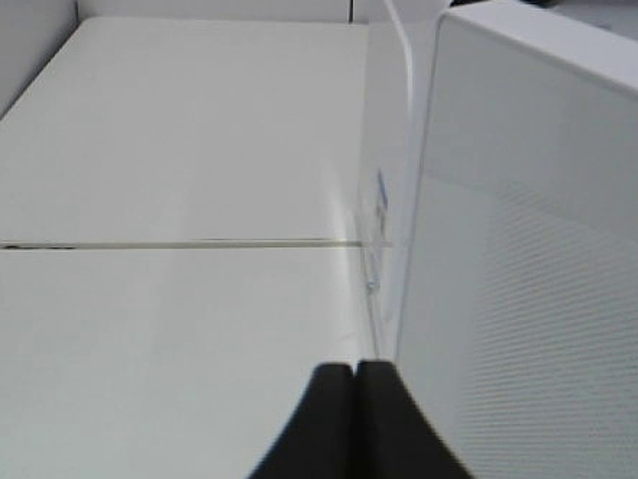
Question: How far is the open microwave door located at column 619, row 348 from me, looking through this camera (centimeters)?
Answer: About 20.8 centimeters

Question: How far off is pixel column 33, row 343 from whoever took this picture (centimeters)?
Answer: About 47.1 centimeters

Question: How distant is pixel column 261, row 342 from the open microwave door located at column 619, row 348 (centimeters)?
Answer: About 28.8 centimeters

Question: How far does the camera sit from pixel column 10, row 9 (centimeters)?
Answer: About 74.4 centimeters

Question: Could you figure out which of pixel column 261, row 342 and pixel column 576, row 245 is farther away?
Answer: Pixel column 261, row 342

